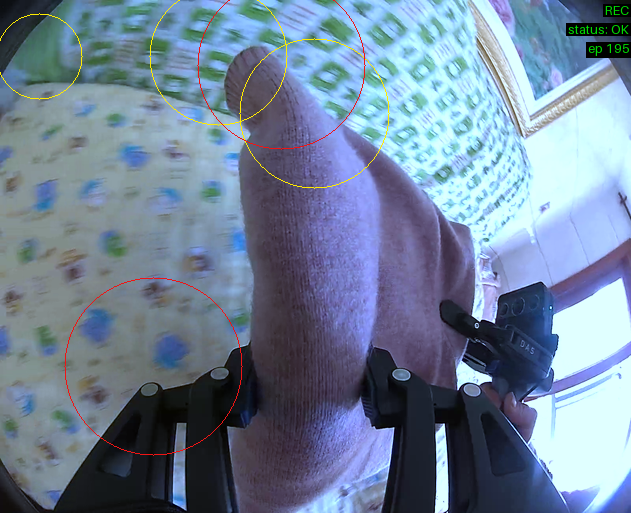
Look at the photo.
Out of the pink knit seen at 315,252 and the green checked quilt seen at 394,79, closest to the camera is the pink knit.
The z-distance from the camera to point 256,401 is 73 mm.
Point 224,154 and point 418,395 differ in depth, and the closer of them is point 418,395.
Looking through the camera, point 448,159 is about 386 mm away.
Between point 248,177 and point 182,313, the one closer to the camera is point 248,177.
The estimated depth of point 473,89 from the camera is 242 mm.
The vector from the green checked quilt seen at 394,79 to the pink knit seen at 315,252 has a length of 298 mm.
